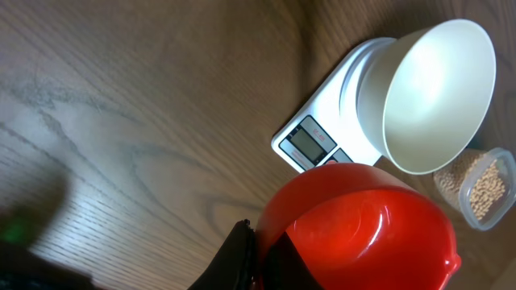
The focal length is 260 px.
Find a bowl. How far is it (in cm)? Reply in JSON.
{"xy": [427, 87], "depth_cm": 34.8}
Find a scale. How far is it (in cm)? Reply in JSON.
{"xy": [321, 139], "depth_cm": 34.1}
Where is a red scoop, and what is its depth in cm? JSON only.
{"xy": [372, 234], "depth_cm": 11.4}
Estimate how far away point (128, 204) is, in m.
0.296
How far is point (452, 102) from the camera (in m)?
0.336
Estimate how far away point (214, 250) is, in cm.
36.0
